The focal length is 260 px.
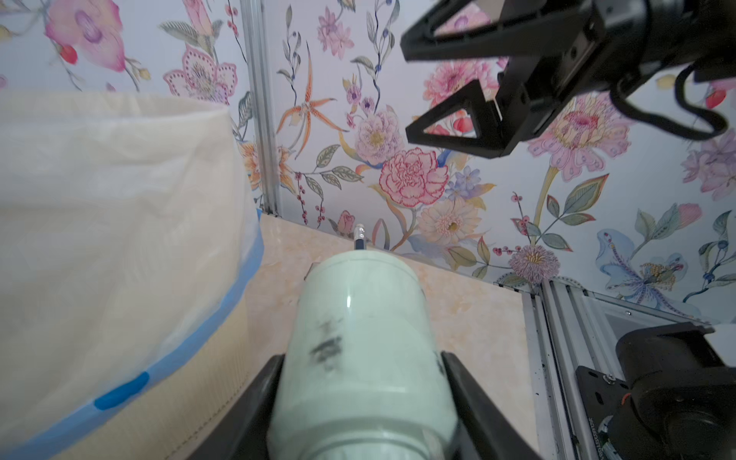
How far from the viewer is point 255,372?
13.39 inches

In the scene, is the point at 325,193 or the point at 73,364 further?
the point at 325,193

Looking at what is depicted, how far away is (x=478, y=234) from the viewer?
58.7cm

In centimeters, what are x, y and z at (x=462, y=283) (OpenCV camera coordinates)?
(19.9, 11.3, 52.7)

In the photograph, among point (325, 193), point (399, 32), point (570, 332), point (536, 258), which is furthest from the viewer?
point (325, 193)

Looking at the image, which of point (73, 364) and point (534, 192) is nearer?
point (73, 364)

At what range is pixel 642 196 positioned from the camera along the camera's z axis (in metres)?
0.443

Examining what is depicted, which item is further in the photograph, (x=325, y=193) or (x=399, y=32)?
(x=325, y=193)

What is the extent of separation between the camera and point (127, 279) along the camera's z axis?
16.7 centimetres

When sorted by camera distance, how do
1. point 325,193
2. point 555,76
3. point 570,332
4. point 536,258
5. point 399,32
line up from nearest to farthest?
point 555,76 → point 570,332 → point 399,32 → point 536,258 → point 325,193

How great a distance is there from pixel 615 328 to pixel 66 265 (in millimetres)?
690

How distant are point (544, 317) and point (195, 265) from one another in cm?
55.2

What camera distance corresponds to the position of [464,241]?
0.607 meters

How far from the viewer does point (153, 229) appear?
17.1 centimetres

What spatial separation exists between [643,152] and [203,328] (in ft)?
2.167

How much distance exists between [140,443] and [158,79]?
533mm

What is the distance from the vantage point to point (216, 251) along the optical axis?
0.731ft

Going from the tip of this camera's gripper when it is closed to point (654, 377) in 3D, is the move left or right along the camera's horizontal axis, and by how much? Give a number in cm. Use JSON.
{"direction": "right", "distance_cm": 25.7}

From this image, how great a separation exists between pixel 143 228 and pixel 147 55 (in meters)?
0.472

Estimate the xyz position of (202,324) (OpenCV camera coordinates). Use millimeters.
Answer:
(-143, 83, 229)

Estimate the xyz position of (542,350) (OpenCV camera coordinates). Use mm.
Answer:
(281, 188, 407)

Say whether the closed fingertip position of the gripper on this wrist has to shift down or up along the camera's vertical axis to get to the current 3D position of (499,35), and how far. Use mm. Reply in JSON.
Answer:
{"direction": "up", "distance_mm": 129}

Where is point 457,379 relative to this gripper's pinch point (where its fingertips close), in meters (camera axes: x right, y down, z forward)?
(0.029, -0.006, -0.016)

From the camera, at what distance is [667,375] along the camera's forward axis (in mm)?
224

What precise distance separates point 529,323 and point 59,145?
1.939ft

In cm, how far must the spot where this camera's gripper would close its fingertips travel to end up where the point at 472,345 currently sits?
36.9

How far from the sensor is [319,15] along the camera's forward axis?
21.95 inches
